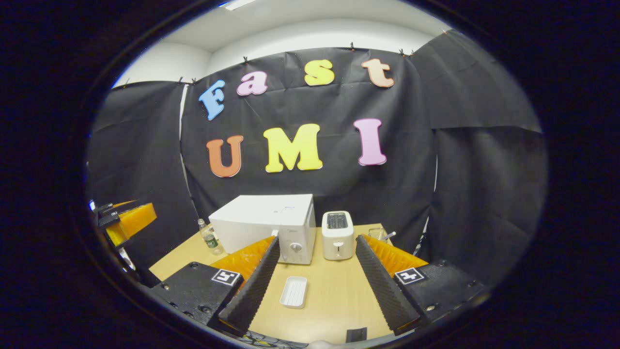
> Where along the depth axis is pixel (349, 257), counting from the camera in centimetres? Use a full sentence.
Seen from the camera, pixel (349, 257) lies at a depth of 53.8 cm.
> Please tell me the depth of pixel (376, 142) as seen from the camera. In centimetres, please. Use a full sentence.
From the lens, pixel (376, 142) is about 80.7 cm away.
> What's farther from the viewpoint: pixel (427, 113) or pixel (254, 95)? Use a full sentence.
Of the two, pixel (427, 113) and pixel (254, 95), the farther is pixel (254, 95).
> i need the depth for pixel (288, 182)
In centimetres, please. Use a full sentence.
Pixel (288, 182) is at a depth of 95.6 cm.
